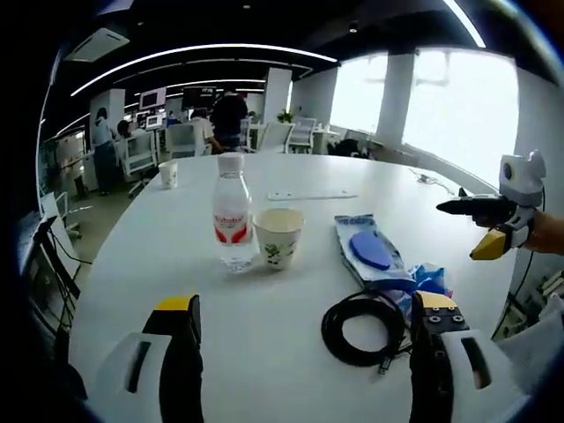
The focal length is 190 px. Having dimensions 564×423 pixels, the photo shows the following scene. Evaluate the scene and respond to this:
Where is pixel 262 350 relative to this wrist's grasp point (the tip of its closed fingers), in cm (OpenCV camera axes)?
(-4.0, 10.6, 5.1)

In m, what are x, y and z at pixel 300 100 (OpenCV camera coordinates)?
(0.039, -3.719, 5.108)

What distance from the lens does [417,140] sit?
2091mm

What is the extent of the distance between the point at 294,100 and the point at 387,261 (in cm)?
647.5

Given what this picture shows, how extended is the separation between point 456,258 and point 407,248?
167 mm

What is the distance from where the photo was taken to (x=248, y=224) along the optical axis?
0.237 m

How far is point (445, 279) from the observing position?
0.290 metres

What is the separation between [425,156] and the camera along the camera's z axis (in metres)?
1.986

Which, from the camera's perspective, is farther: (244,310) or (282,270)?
(282,270)

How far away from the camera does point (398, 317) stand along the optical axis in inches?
8.12

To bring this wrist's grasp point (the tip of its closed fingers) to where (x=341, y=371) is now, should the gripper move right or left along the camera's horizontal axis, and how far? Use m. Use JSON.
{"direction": "right", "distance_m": 0.052}

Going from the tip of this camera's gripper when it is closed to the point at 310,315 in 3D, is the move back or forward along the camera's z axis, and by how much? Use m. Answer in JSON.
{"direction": "forward", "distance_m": 0.101}

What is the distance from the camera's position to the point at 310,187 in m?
0.620

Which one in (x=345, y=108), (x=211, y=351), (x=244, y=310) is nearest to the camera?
(x=211, y=351)

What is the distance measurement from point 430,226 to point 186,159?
43.63 inches

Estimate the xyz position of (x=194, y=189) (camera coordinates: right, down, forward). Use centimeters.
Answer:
(-32.8, -8.5, 51.6)

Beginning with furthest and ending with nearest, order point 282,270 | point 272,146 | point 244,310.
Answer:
point 272,146
point 282,270
point 244,310

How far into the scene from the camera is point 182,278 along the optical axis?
0.241m

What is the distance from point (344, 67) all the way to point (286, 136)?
3.010 metres

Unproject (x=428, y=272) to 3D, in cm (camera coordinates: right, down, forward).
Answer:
(24.3, 10.4, 27.6)

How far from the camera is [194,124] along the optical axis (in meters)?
1.871

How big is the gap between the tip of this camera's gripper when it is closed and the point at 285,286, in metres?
0.152

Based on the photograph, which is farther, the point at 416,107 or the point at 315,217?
the point at 416,107

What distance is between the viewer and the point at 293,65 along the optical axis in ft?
12.889

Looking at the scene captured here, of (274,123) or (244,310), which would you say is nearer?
(244,310)

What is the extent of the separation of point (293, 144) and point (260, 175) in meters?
2.740

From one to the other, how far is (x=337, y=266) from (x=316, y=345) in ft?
0.499
